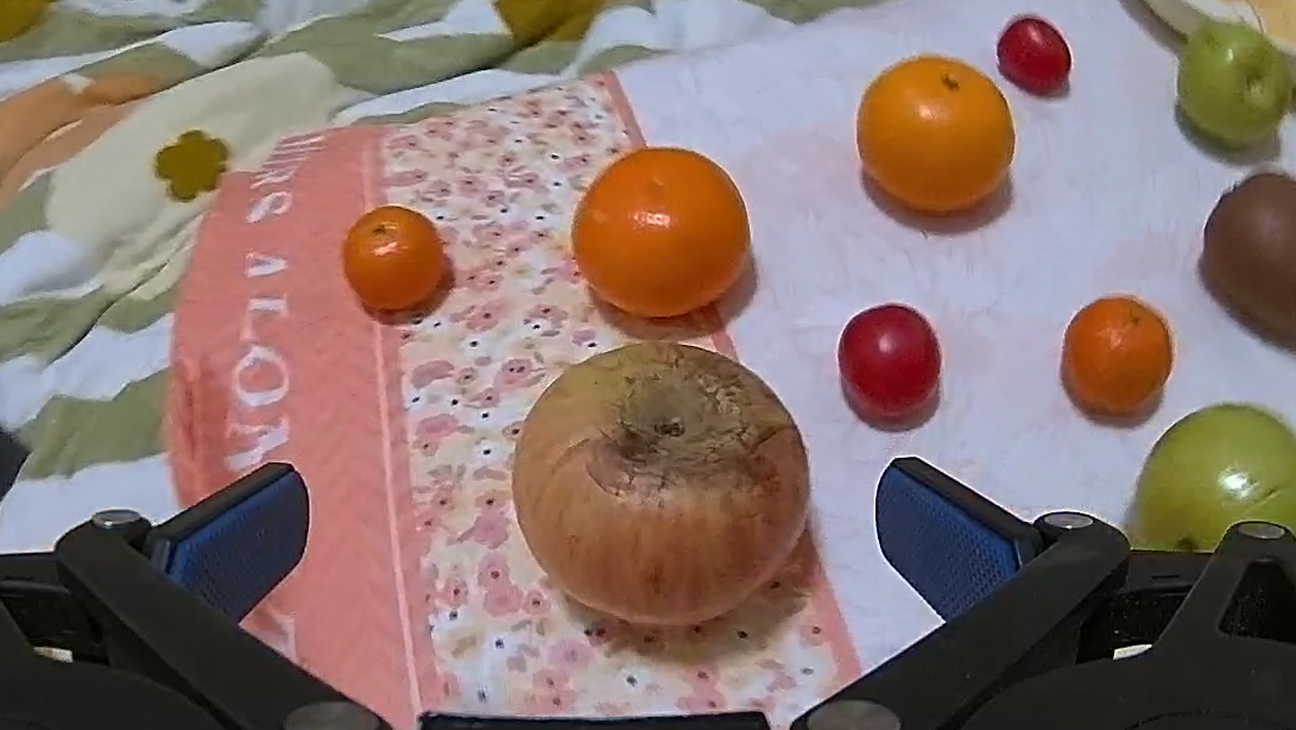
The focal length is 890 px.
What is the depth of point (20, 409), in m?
0.58
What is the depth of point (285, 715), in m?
0.06
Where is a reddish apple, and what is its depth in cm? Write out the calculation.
Pixel: (889, 344)
Opposite edges: (872, 308), (908, 416)
Size in the image = √((908 − 872)² + (416 − 308)²) = 114 px
Actual size ≈ 3.4 cm
Depth = focal length × actual size ÷ size in the image = 890 × 3.4 ÷ 114 = 26.5 cm
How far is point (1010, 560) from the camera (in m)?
0.10
